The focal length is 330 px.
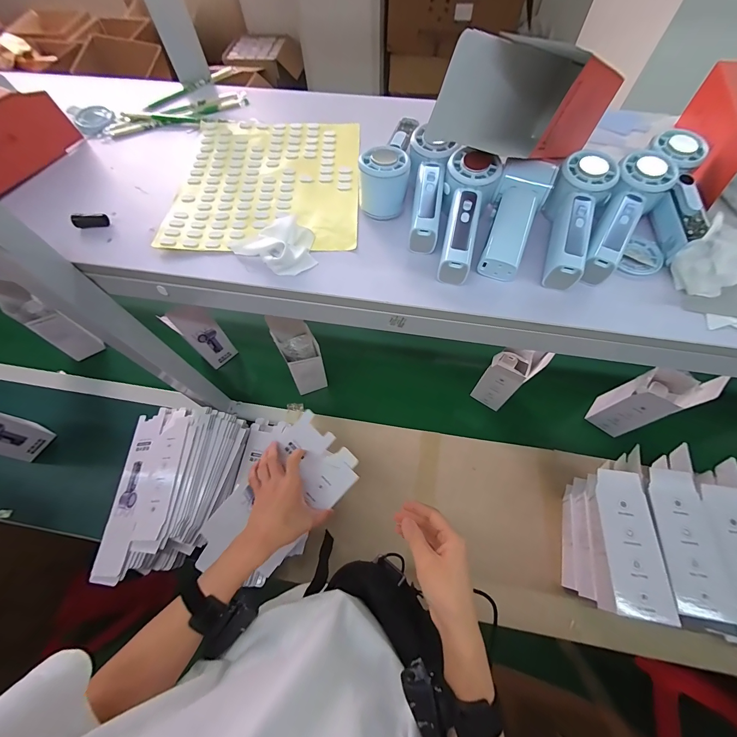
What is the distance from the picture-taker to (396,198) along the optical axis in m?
0.384

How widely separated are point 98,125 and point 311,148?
337 mm

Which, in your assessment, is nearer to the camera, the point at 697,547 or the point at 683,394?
the point at 697,547

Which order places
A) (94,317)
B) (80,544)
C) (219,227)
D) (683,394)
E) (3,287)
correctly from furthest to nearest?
(80,544), (3,287), (683,394), (94,317), (219,227)

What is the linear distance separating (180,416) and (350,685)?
55.7 centimetres

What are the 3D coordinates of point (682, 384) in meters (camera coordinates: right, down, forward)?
(0.581, 0.030, 0.606)

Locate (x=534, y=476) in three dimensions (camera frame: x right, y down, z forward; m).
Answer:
(0.365, 0.237, 0.720)

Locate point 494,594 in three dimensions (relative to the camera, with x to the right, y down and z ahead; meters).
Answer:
(0.255, 0.456, 0.660)

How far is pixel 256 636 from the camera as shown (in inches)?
16.44

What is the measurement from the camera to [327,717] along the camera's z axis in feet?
0.926

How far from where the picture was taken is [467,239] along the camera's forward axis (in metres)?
0.343

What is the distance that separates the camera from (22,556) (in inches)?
26.97

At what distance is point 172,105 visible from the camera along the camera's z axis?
0.530 m

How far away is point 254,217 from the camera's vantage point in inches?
16.31

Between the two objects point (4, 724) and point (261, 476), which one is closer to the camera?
point (4, 724)

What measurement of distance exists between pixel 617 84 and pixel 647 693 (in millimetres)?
1616

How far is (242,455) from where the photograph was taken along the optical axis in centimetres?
67.6

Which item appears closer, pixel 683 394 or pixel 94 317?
pixel 94 317

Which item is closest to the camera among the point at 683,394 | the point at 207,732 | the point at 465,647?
the point at 207,732

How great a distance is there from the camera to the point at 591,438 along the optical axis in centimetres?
76.1

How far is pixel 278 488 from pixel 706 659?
0.818m

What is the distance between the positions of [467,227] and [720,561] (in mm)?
574

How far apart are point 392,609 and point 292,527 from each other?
0.585 ft
